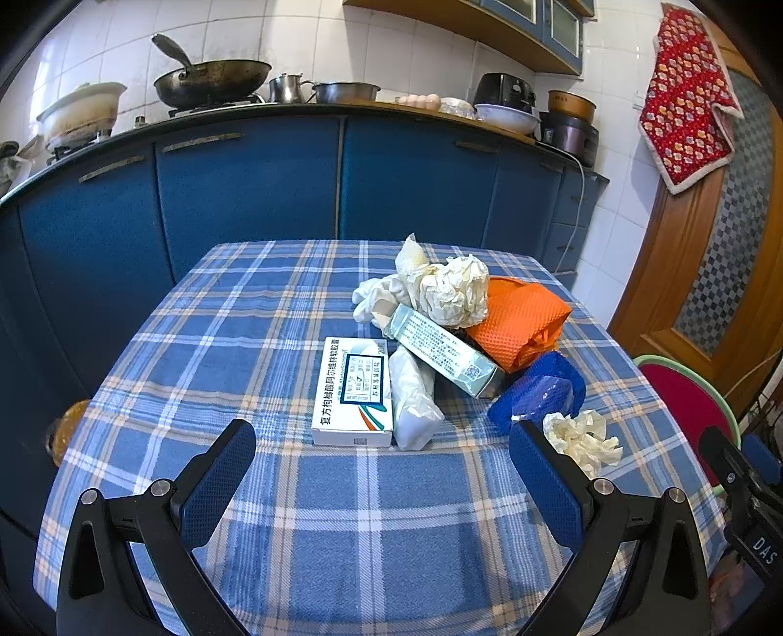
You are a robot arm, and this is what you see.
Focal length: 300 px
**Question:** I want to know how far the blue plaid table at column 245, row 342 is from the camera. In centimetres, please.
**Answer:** 25

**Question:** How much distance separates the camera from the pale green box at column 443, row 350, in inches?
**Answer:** 8

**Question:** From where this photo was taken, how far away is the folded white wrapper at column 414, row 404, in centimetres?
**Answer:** 17

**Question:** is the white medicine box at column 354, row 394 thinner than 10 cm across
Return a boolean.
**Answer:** true

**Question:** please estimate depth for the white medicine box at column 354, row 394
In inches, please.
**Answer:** 8

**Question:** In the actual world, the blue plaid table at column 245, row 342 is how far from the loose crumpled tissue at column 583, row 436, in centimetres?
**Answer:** 27

